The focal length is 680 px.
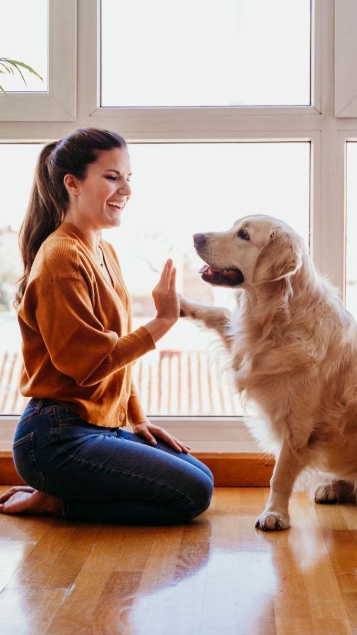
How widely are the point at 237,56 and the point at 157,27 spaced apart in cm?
32

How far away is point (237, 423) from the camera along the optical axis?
8.61ft

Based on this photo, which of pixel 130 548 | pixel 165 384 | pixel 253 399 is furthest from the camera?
pixel 165 384

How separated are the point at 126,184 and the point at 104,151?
0.40 feet

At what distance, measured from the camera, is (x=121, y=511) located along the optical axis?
2.04m

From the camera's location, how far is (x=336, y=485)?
7.81 ft

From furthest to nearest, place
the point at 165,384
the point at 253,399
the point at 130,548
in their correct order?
the point at 165,384 > the point at 253,399 > the point at 130,548

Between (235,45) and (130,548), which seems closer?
(130,548)

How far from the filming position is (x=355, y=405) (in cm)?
211

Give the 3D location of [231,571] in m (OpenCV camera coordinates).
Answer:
(0.13, 0.63, 1.71)

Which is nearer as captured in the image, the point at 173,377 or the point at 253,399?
the point at 253,399

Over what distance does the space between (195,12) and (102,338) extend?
4.50 ft

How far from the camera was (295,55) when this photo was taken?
8.35 feet

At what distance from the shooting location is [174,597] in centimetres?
153

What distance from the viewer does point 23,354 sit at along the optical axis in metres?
2.08

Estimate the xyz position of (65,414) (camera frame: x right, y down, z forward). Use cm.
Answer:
(-34, 29, 204)

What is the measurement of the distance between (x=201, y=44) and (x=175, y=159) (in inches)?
17.1

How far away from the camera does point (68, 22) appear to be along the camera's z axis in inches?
98.5

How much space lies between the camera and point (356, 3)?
244 centimetres

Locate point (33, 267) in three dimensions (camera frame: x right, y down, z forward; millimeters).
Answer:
(-435, -151, 2047)

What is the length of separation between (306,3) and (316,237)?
2.85ft

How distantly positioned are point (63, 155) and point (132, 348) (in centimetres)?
63

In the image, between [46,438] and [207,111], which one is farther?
[207,111]
